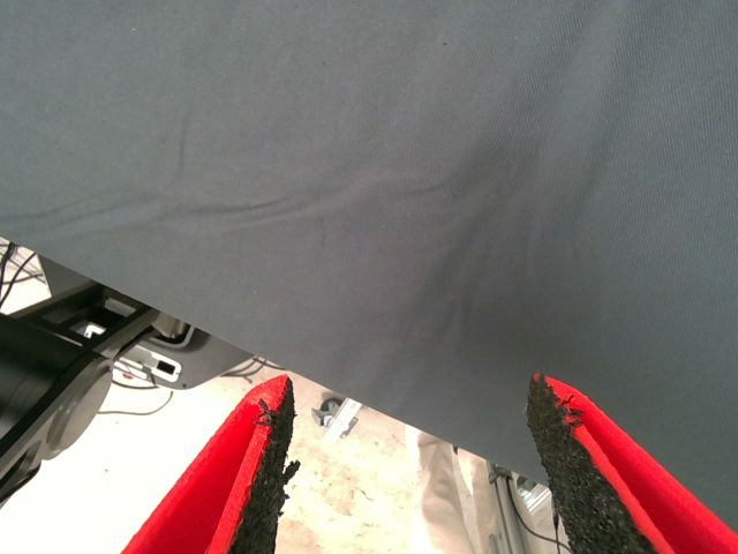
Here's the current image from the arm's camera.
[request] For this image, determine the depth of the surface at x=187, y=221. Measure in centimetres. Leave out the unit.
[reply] 22.7
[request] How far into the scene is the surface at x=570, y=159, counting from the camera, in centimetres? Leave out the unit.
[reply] 20.5
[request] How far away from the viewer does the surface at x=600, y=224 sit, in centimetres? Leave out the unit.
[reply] 21.9
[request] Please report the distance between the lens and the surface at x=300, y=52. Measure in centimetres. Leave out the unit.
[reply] 19.1
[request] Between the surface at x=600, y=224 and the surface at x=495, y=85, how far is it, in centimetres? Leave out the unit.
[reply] 8.6
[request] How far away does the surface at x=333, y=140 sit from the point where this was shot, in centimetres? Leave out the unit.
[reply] 20.7
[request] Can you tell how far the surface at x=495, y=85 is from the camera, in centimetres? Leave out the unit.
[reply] 19.3
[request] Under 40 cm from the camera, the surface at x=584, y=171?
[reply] Yes
